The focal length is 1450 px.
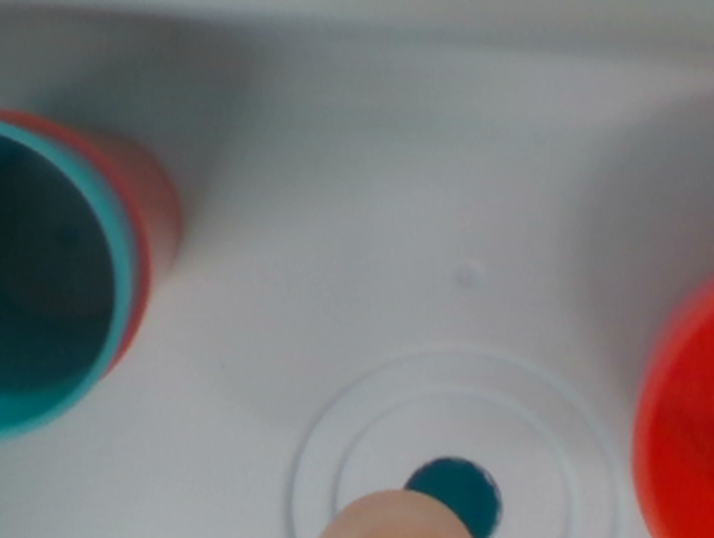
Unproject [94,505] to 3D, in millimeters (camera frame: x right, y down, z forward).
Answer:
(-47, 42, 260)

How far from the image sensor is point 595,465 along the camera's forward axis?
0.255 metres

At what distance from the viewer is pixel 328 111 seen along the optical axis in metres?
0.245

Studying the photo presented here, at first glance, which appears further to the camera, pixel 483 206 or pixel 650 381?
pixel 483 206

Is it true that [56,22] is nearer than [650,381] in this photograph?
No

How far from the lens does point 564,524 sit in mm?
258

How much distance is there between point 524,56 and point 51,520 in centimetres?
11.6

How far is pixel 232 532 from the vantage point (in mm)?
260

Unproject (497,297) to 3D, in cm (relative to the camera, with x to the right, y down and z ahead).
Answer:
(2.4, 0.5, 25.1)

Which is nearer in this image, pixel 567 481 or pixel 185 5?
pixel 185 5

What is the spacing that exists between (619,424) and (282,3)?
0.358ft

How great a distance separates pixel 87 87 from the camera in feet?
0.799

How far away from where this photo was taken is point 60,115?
0.245 metres

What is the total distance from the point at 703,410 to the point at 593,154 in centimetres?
4.7

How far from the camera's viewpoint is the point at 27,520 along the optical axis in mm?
260

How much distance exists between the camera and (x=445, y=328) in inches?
9.92

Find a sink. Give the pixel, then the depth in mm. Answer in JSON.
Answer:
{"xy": [388, 187], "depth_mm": 247}

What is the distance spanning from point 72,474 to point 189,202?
0.175 ft

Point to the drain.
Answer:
(454,493)
